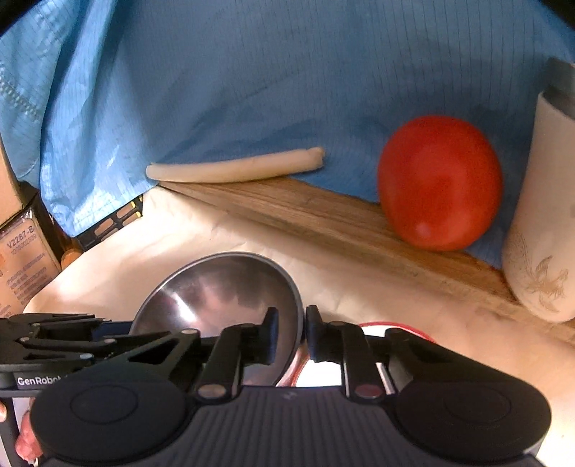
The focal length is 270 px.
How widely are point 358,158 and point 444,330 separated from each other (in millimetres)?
137

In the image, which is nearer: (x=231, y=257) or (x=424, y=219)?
(x=424, y=219)

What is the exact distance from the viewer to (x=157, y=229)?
341mm

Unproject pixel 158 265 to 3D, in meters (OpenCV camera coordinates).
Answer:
(-0.156, 0.019, 0.285)

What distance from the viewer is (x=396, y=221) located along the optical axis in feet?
0.435

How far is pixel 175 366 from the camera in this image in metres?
0.064

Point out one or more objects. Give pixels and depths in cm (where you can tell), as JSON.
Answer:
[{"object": "cream flask", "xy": [539, 233]}, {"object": "steel bowl", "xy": [223, 287], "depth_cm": 17.9}, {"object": "white roll", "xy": [233, 169], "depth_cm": 22.8}, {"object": "tomato", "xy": [438, 183], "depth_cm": 10.4}, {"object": "wooden board", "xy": [323, 218], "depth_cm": 17.6}]

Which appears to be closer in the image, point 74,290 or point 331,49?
point 331,49

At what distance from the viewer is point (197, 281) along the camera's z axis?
0.180 m

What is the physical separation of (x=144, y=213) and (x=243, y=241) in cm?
21.0

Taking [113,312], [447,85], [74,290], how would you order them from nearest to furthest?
1. [447,85]
2. [113,312]
3. [74,290]

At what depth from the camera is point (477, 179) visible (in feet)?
0.309

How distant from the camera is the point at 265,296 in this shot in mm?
168

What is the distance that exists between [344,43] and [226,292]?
0.184 meters

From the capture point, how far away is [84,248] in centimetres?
31.0

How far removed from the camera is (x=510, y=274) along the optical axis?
3.89 inches

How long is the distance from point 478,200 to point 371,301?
110 mm

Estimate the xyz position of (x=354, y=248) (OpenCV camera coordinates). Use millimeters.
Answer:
(38, -1, 157)
